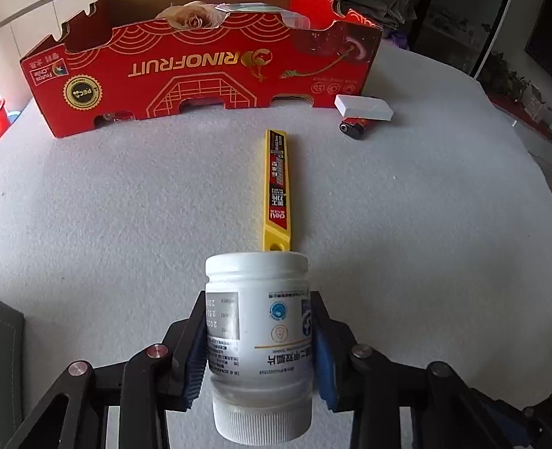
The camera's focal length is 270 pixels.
Query: is the spot at (230,420) further away than 55 millimetres from cam
Result: yes
Query: Farther one, the spot at (176,305) or the red cardboard fruit box at pixel (203,70)?
Result: the red cardboard fruit box at pixel (203,70)
Query: Answer this for the image: the spot at (63,290) closer to the camera than the spot at (339,161)?
Result: yes
Query: Of the spot at (276,248) and the spot at (275,130), which sits deeper in the scene?
Result: the spot at (275,130)
